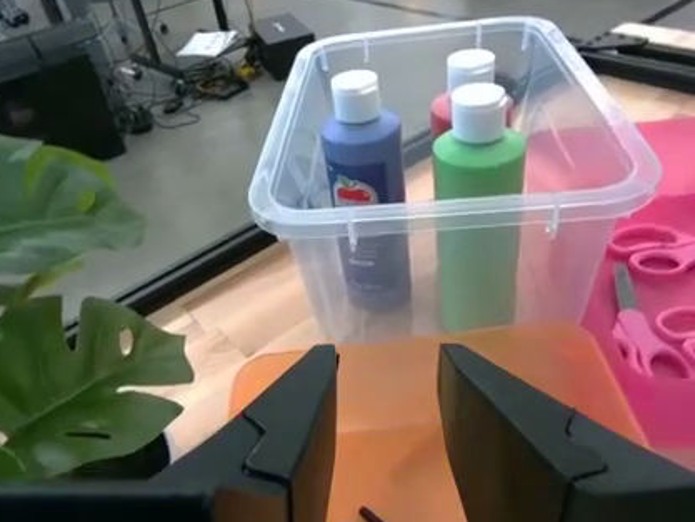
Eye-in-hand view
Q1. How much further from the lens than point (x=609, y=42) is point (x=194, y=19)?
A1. 328.7 cm

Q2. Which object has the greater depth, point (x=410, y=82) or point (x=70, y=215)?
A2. point (x=410, y=82)

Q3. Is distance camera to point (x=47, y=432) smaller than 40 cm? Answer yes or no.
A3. yes

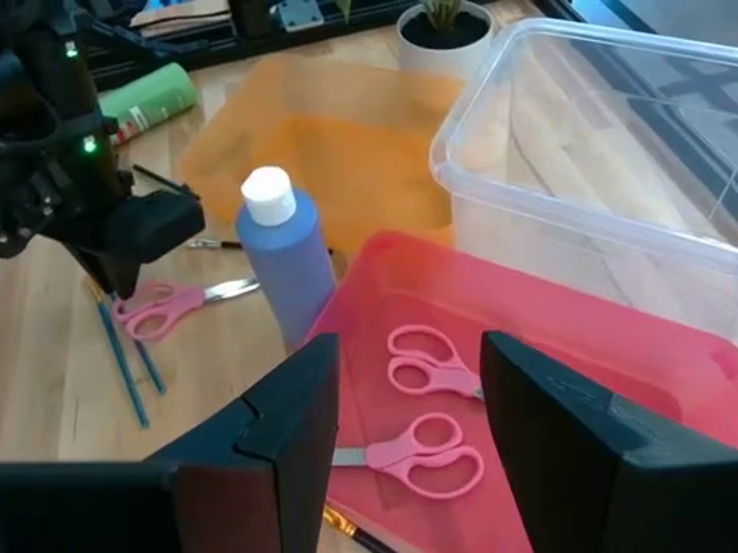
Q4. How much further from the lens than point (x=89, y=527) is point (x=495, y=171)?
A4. 40.9 cm

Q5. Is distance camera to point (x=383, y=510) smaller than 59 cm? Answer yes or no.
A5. yes

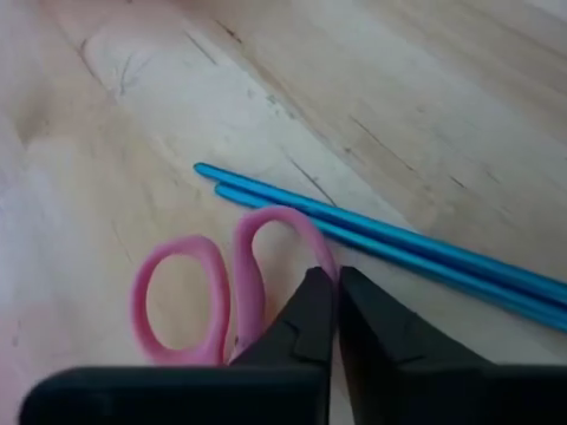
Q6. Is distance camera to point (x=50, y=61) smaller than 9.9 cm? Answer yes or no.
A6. no

